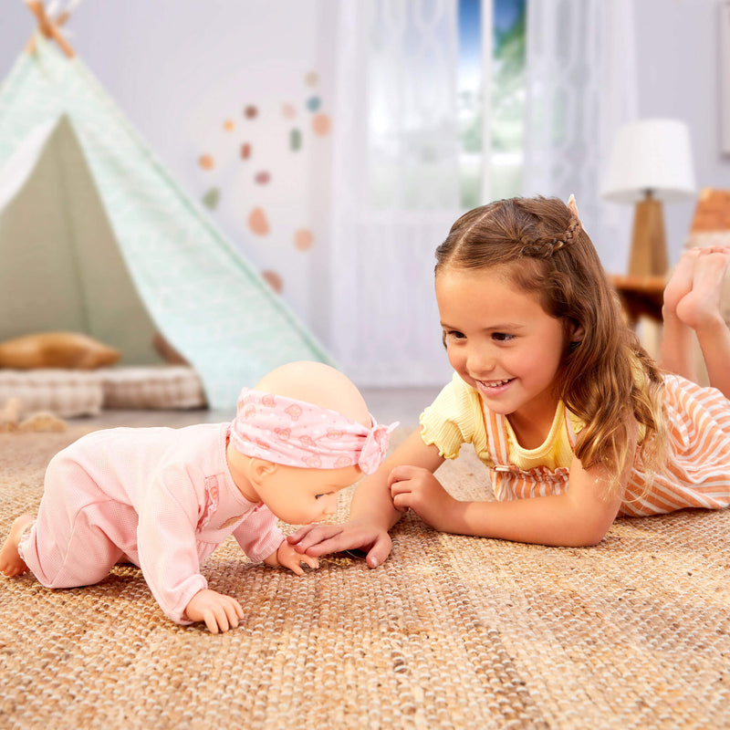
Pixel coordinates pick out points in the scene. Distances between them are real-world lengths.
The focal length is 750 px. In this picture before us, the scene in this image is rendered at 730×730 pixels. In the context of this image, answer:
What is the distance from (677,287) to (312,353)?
1.60 m

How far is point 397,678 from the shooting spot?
0.50 m

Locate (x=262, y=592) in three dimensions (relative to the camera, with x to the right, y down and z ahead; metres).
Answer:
(-0.09, 0.21, 0.67)

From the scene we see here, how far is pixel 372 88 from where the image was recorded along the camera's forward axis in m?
3.08

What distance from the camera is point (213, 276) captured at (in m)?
2.50

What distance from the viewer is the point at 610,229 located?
310cm

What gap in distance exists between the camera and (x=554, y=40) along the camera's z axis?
303 centimetres

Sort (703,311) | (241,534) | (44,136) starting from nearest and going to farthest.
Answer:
(241,534), (703,311), (44,136)

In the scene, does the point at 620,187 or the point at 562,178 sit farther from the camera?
the point at 562,178

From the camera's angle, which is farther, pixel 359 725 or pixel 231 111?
pixel 231 111

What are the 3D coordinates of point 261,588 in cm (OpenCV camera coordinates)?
(-10, 20, 69)

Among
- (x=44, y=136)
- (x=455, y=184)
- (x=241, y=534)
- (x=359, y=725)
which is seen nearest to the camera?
(x=359, y=725)

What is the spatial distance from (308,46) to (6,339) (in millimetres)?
1743

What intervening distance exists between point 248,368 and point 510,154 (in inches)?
62.2

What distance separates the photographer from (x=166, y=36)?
3.17m

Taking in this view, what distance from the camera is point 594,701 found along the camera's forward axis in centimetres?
47

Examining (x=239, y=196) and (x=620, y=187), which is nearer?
(x=620, y=187)

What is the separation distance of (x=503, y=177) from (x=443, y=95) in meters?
0.43

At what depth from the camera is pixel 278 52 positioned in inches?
126

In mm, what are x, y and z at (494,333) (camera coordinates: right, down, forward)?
(128, -31, 741)

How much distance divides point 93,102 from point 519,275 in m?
2.15

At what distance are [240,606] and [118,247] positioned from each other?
2.30m

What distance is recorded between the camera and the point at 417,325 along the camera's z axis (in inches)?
126
